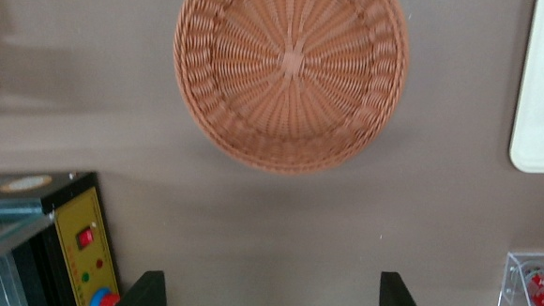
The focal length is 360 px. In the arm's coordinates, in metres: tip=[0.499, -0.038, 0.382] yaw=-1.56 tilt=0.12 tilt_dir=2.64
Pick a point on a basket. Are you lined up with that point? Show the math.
Basket: at (291, 50)
Going straight down, the gripper lands at: (307, 129)
Offset right in the picture ≈ -0.021 m
Offset up in the picture ≈ 0.108 m
Picture right, in the arm's axes = (cos(yaw), sin(yaw)) = (cos(-1.56), sin(-1.56)) = (0.011, -1.000)
Picture up, in the arm's axes = (-sin(yaw), cos(yaw)) = (1.000, 0.011)
Move = offset right × picture right + offset up × picture up = -0.021 × (0.011, -1.000) + 0.108 × (1.000, 0.011) = (0.108, 0.022) m
New position = tip + move = (0.499, -0.038) + (0.108, 0.022) = (0.607, -0.016) m
Distance to move = √(0.108² + 0.022²) = 0.110 m
Lined up (within 0.02 m)? 0.110 ≥ 0.02, so no
